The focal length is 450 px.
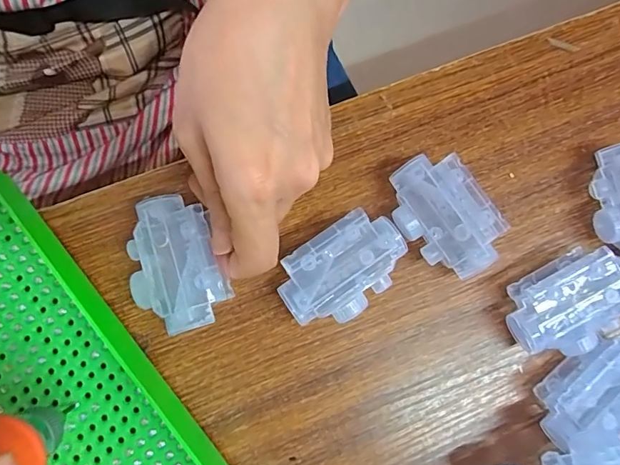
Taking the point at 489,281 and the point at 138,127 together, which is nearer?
the point at 489,281

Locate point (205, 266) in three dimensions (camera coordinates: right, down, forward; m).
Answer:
(-0.052, 0.017, 0.229)

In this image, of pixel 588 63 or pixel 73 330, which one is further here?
pixel 588 63

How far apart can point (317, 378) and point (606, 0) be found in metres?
1.37

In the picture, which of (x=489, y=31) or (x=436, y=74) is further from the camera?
(x=489, y=31)

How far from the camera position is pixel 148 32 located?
33.4 cm

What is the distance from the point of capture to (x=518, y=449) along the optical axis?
251 mm

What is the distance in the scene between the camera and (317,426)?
245 millimetres

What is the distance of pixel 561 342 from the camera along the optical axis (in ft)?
0.78

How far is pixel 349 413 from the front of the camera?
0.25 meters

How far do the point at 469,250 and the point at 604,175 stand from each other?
0.09m

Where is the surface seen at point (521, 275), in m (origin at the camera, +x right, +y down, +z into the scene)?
(0.123, 0.025, 0.258)

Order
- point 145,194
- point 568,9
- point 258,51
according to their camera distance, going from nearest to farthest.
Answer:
point 258,51 → point 145,194 → point 568,9

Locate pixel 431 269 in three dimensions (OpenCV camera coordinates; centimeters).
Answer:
(7.0, 2.1, 25.8)

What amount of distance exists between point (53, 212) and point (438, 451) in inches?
9.93

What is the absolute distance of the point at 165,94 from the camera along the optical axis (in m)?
0.36

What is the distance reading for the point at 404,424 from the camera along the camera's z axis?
0.810 ft

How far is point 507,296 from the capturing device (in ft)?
0.85

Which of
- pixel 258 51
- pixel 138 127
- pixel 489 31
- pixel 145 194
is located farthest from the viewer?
pixel 489 31

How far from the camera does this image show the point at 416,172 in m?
0.24

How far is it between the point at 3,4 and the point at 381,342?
0.31m

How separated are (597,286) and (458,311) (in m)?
0.07

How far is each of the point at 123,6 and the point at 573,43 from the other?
303mm
